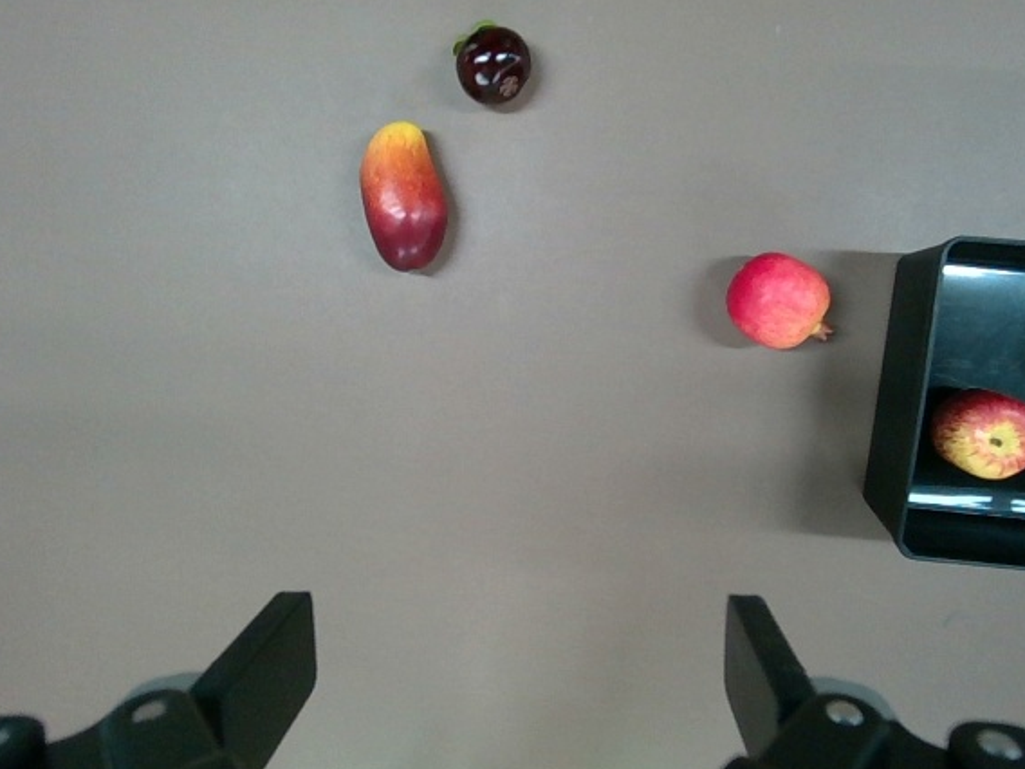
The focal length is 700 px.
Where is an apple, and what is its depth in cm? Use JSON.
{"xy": [988, 437], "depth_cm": 54.2}
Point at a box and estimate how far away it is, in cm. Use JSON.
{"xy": [899, 399], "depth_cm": 56.0}
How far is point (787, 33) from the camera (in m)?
0.576
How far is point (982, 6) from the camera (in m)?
0.563
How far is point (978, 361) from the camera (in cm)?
60.2
